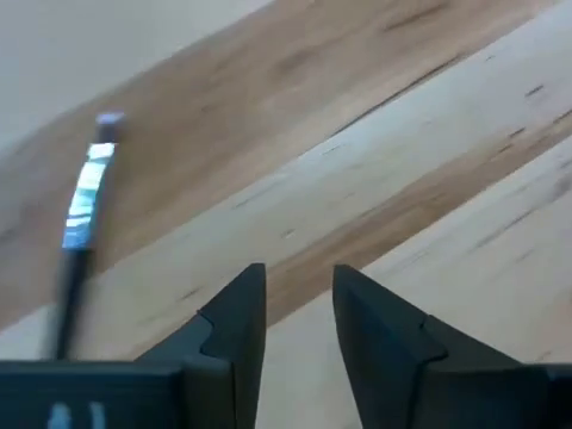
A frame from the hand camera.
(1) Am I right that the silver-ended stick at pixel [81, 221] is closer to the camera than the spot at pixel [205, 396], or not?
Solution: Nope
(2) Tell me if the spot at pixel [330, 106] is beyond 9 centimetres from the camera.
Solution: Yep
